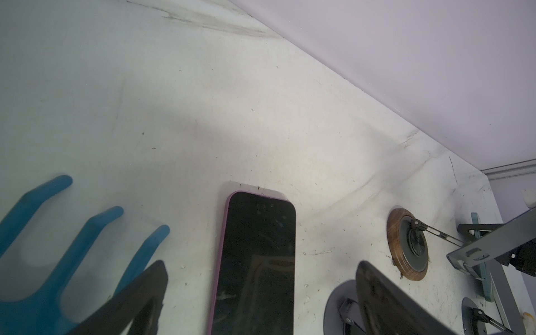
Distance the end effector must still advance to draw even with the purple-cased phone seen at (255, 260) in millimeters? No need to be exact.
44 mm.
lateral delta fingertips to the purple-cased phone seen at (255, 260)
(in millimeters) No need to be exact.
Left by 7 mm.
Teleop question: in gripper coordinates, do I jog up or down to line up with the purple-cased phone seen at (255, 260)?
Down.
